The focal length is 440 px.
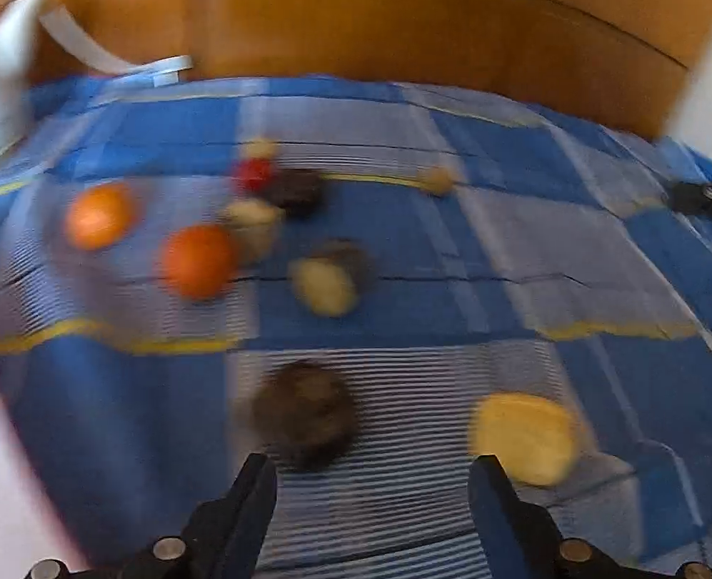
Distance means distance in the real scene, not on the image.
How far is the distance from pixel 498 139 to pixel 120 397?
413 millimetres

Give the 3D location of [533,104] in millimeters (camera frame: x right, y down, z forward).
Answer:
(242, -265, 539)

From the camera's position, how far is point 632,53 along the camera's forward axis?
0.496 m

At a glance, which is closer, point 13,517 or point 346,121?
point 13,517

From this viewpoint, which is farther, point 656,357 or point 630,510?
point 656,357

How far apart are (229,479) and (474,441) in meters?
0.109

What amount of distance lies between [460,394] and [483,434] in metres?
0.030

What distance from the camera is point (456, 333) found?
237 millimetres

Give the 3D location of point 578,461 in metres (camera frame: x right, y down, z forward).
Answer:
(0.111, 0.083, 0.186)

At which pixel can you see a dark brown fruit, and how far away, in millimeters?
(308, 414), 162 millimeters

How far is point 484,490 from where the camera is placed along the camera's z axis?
0.095 meters

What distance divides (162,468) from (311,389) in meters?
0.068

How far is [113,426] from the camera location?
0.153 metres

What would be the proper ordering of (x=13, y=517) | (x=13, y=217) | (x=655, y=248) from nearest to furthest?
1. (x=13, y=517)
2. (x=13, y=217)
3. (x=655, y=248)

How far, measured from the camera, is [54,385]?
6.41 inches

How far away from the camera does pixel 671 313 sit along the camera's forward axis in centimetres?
28.8

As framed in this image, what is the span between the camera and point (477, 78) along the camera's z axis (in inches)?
20.51

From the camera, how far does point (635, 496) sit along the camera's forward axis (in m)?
0.162
